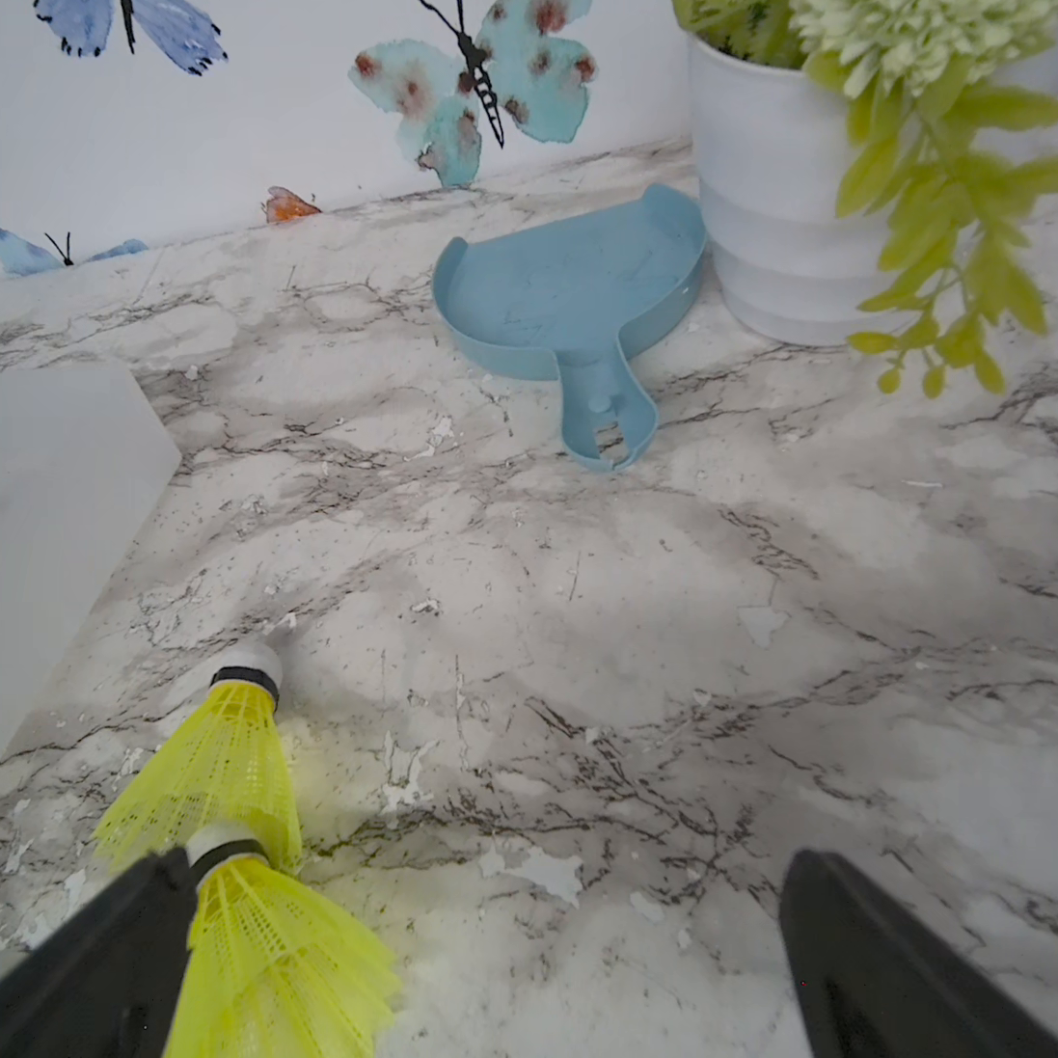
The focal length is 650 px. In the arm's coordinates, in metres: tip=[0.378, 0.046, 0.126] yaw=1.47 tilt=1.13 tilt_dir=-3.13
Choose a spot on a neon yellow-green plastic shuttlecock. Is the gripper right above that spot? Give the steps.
Neon yellow-green plastic shuttlecock: pixel (217, 775)
Going straight down, the gripper lands at: (563, 979)
Offset right in the image ≈ -0.095 m
Offset up in the image ≈ 0.045 m
Image right, in the arm's axes = (cos(yaw), sin(yaw)) = (cos(1.47), sin(1.47)) = (0.101, 0.995)
Image up, in the arm's axes = (-sin(yaw), cos(yaw)) = (-0.995, 0.101)
Move = offset right × image right + offset up × image up = -0.095 × (0.101, 0.995) + 0.045 × (-0.995, 0.101) = (-0.054, -0.090) m
Goal = tip + move = (0.378, 0.046) + (-0.054, -0.090) = (0.324, -0.044) m
Length of the move = √((-0.054)² + (-0.090)²) = 0.105 m
Lined up (within 0.02 m)? 0.105 ≥ 0.02, so no
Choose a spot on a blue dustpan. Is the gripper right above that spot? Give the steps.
Blue dustpan: pixel (557, 297)
Going straight down, the gripper lands at: (563, 979)
Offset right in the image ≈ 0.021 m
Offset up in the image ≈ 0.276 m
Image right, in the arm's axes = (cos(yaw), sin(yaw)) = (cos(1.47), sin(1.47)) = (0.101, 0.995)
Image up, in the arm's axes = (-sin(yaw), cos(yaw)) = (-0.995, 0.101)
Move = offset right × image right + offset up × image up = 0.021 × (0.101, 0.995) + 0.276 × (-0.995, 0.101) = (-0.272, 0.049) m
Goal = tip + move = (0.378, 0.046) + (-0.272, 0.049) = (0.106, 0.095) m
Length of the move = √((-0.272)² + 0.049²) = 0.276 m
Lined up (within 0.02 m)? 0.276 ≥ 0.02, so no
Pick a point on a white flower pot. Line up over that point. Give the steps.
White flower pot: pixel (796, 257)
Going straight down, the gripper lands at: (563, 979)
Offset right in the image ≈ 0.112 m
Offset up in the image ≈ 0.210 m
Image right, in the arm's axes = (cos(yaw), sin(yaw)) = (cos(1.47), sin(1.47)) = (0.101, 0.995)
Image up, in the arm's axes = (-sin(yaw), cos(yaw)) = (-0.995, 0.101)
Move = offset right × image right + offset up × image up = 0.112 × (0.101, 0.995) + 0.210 × (-0.995, 0.101) = (-0.198, 0.133) m
Goal = tip + move = (0.378, 0.046) + (-0.198, 0.133) = (0.180, 0.179) m
Length of the move = √((-0.198)² + 0.133²) = 0.239 m
Lined up before moving (within 0.02 m)? 0.239 ≥ 0.02, so no
